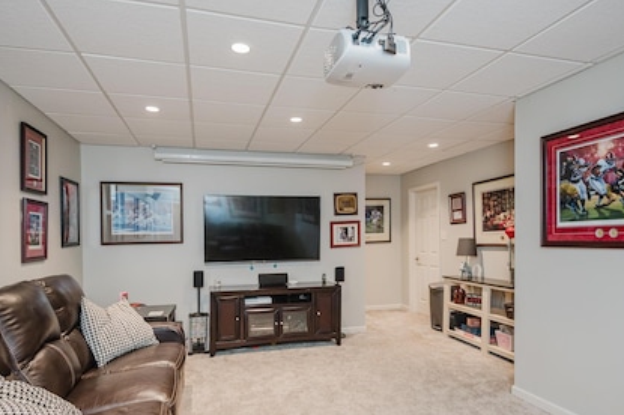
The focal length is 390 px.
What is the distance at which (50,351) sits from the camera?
205cm

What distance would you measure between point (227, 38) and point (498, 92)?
6.55 ft

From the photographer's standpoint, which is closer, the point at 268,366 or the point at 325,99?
the point at 325,99

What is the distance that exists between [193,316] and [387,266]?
3.48 meters

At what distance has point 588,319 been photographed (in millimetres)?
2517

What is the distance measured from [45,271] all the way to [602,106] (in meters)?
4.24

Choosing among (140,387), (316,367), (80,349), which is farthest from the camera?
(316,367)

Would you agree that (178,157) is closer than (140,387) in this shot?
No

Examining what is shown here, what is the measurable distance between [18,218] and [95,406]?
1.63m

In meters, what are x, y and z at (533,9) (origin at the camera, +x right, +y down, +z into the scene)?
(1.04, -0.92, 1.95)

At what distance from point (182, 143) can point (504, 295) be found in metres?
3.93

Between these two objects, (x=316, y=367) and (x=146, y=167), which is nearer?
(x=316, y=367)

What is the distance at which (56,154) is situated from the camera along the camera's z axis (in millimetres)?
3586

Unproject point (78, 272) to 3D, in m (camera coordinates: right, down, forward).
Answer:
(-2.50, 0.72, 4.12)

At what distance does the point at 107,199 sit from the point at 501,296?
4.58 meters

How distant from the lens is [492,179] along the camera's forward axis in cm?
464

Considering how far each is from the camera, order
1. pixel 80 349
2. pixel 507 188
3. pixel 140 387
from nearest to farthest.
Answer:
pixel 140 387 < pixel 80 349 < pixel 507 188

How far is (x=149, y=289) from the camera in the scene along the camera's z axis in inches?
174

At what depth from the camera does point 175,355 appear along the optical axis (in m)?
2.61

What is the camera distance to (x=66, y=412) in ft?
4.74

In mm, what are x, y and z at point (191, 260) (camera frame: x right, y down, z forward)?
(-1430, 655, 4589)

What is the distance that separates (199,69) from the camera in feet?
8.33

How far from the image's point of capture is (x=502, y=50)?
2.35m
